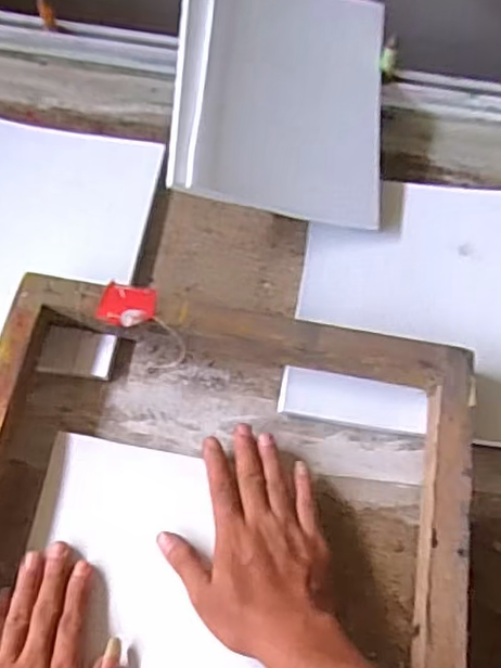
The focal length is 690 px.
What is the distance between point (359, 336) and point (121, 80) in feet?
1.291

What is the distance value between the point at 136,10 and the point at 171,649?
2.906 ft

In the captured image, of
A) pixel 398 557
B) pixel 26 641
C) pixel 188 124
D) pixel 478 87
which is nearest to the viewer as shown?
pixel 26 641

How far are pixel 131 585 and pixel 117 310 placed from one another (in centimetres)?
22.4

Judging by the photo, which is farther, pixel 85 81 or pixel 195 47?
pixel 85 81

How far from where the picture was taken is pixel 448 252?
676 mm

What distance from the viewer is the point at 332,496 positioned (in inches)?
22.89

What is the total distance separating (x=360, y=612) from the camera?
0.546 metres

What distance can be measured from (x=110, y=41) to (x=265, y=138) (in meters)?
0.237

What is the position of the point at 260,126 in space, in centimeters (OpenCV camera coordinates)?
(1.0, -20.1, 66.8)

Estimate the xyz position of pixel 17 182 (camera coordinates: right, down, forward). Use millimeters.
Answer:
(-233, -151, 683)

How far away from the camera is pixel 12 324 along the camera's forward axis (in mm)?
577

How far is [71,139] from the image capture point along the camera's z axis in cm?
71.3

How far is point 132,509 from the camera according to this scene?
56.1 centimetres

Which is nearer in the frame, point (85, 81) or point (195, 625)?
point (195, 625)

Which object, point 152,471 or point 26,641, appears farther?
point 152,471

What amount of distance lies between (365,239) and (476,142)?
179 mm

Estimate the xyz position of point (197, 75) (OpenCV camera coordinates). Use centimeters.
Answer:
(-5.0, -24.6, 65.5)

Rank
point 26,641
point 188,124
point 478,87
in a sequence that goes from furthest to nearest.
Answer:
1. point 478,87
2. point 188,124
3. point 26,641

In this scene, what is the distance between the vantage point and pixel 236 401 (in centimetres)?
61.3

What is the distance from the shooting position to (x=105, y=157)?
0.703m

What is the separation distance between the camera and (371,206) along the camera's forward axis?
0.679 metres

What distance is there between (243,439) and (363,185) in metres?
0.283
